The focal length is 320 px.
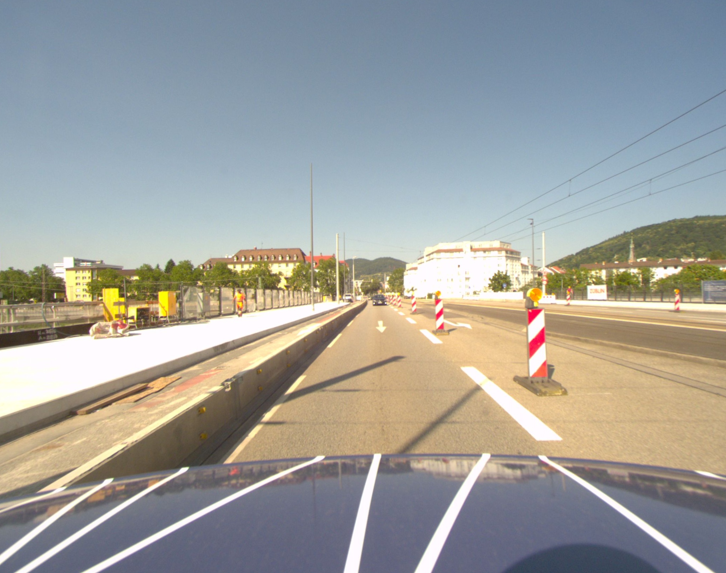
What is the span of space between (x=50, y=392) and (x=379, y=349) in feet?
21.7

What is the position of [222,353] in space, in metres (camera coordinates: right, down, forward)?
(-3.92, 1.88, 9.15)

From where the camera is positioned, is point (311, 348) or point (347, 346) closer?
point (311, 348)

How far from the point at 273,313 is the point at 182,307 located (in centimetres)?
849

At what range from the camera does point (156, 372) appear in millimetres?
6661

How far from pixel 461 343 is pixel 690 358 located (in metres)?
4.94

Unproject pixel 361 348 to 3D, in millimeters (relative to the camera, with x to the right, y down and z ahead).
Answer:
(-21, 1810, 9319)

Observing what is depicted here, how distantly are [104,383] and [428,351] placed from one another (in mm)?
6813

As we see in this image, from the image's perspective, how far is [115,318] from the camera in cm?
1238

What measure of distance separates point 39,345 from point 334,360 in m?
9.77

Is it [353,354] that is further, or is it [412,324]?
[412,324]

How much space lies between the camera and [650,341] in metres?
7.85

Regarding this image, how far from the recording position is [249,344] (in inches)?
440

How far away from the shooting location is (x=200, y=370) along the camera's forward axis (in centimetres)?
773

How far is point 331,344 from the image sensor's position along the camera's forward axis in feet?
34.3

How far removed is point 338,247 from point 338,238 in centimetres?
124

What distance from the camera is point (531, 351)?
26.0 feet

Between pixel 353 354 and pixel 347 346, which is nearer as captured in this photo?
pixel 353 354

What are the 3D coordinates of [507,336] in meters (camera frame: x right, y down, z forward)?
(4.82, 1.65, 10.40)

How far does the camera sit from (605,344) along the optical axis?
765cm

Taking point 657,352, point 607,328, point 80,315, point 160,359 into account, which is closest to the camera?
point 657,352

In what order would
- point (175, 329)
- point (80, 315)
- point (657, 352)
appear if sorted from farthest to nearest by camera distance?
point (175, 329), point (80, 315), point (657, 352)

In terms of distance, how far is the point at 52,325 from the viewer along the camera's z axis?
10.9 meters
